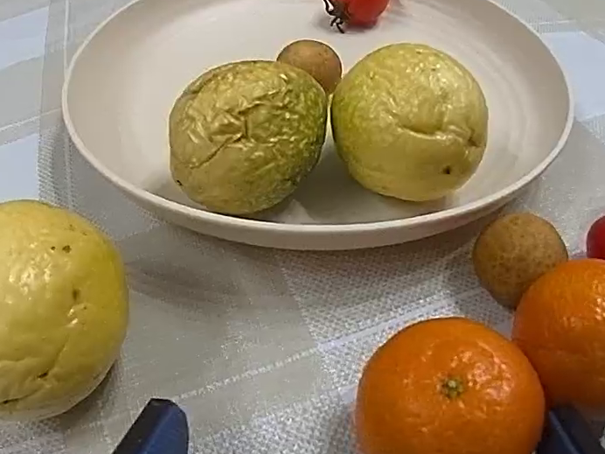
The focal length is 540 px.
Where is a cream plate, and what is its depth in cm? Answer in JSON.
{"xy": [123, 83], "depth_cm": 23.8}
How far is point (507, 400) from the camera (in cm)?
11.5
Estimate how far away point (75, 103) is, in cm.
19.9
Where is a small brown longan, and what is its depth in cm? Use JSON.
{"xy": [522, 245], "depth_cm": 16.9}
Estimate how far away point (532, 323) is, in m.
0.141
